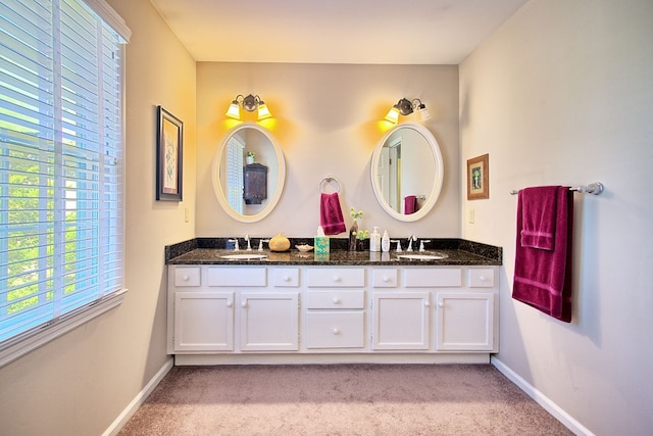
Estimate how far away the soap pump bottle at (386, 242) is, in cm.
274.6
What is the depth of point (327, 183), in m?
2.863
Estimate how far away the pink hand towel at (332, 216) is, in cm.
280.3
